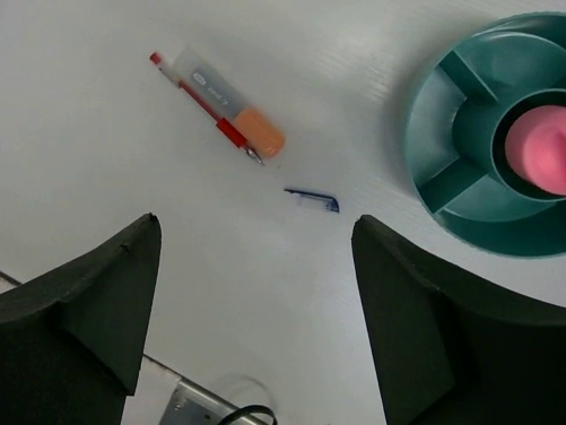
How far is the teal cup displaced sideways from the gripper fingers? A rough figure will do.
Right 5 inches.
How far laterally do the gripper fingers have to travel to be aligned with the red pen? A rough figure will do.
Left 2 inches.
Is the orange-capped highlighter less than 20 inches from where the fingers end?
Yes.
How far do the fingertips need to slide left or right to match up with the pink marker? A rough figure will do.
Right 6 inches.
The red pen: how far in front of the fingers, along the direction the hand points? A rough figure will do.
9 inches.
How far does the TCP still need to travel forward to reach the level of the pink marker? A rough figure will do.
2 inches.
